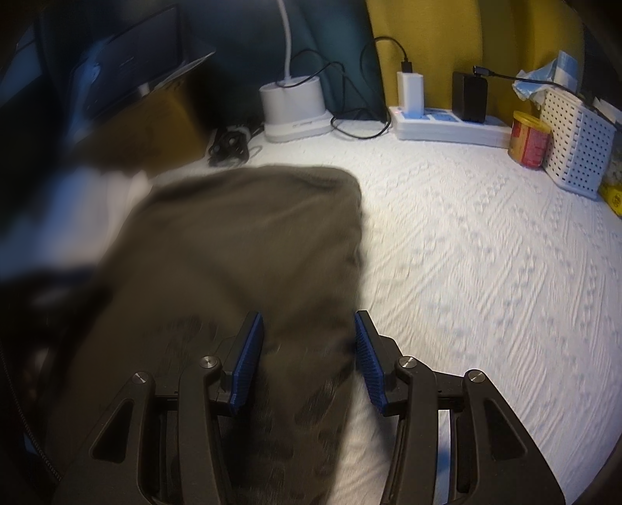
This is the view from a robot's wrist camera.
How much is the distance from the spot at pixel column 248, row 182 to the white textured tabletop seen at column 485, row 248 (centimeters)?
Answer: 19.3 cm.
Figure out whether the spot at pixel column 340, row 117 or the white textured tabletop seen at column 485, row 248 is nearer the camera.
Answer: The white textured tabletop seen at column 485, row 248.
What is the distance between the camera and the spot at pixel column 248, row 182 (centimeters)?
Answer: 19.1 cm.
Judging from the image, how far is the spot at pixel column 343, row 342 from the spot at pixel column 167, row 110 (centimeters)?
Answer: 33.6 cm.
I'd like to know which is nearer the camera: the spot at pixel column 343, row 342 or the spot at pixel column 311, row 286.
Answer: The spot at pixel column 343, row 342.
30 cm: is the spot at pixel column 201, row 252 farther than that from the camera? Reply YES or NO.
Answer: NO.
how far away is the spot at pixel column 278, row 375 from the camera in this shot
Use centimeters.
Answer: 10.0 cm.
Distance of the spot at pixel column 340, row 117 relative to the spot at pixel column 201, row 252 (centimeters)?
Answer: 29.1 cm.
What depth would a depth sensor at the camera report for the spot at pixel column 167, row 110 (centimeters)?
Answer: 23.7 cm.
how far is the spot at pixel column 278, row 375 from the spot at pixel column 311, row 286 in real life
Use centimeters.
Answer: 4.9 cm.
